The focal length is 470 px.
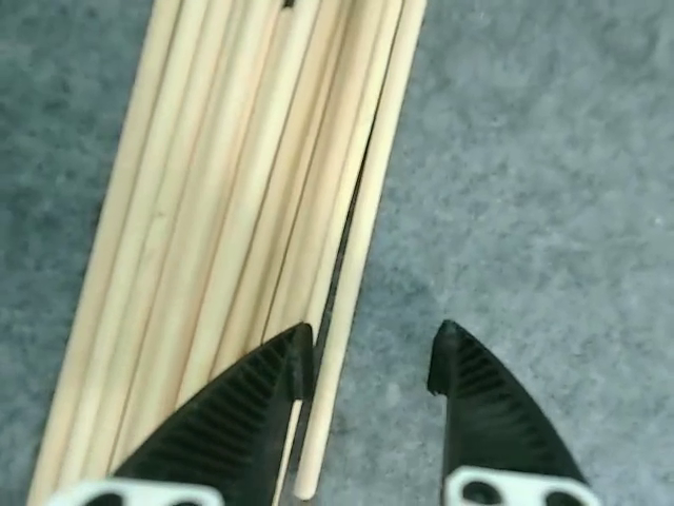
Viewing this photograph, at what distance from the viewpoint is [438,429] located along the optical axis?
0.447ft

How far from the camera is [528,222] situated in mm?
134

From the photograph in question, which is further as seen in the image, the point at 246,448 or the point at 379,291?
the point at 379,291

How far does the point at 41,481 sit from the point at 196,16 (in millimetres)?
124

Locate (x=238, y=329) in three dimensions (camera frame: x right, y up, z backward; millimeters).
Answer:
(-29, -20, -124)

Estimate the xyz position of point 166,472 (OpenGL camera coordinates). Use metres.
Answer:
(-0.031, -0.037, -0.080)

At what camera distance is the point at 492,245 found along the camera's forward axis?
13.3 centimetres

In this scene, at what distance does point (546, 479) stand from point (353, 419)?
0.064m

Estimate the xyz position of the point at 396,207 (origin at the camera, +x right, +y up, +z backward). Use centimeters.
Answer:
(1.3, 1.3, -12.9)

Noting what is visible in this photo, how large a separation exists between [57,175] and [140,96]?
0.029 meters

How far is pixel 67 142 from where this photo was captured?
0.119m

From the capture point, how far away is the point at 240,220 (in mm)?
121

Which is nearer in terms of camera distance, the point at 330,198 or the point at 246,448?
the point at 246,448

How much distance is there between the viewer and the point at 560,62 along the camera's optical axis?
0.130 meters

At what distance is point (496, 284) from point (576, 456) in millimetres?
59

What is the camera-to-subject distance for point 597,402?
141 millimetres

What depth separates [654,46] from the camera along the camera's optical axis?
133mm

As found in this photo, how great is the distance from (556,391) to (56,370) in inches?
5.42

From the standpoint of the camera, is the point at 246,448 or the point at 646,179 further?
the point at 646,179

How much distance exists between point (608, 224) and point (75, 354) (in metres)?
0.148

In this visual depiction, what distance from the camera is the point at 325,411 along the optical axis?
12.7cm
